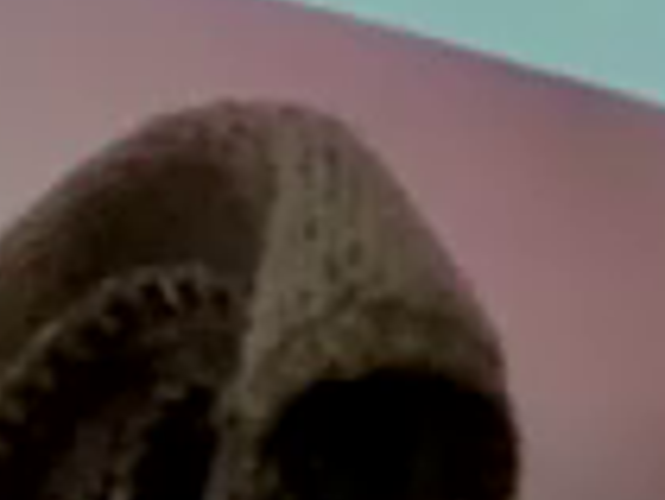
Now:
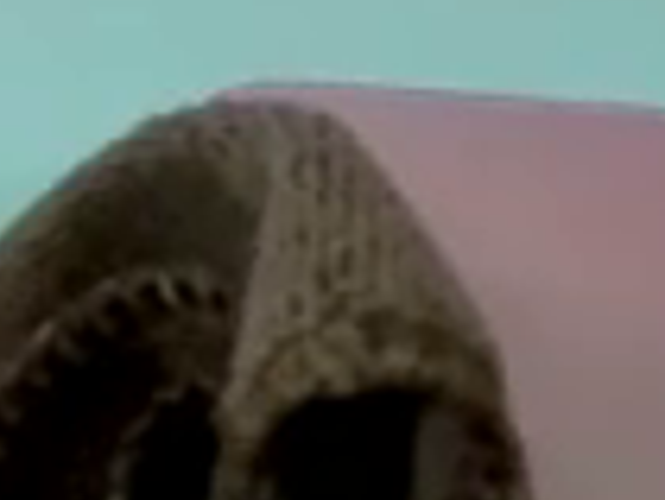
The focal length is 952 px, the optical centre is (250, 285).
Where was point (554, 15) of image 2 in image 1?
out of view
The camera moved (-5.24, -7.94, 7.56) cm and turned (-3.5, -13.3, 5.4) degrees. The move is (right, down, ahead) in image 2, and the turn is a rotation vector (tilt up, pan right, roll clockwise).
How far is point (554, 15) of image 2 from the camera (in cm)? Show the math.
Same point in image 1: out of view, so can't triangulate
Depth ≈ 24.9 cm
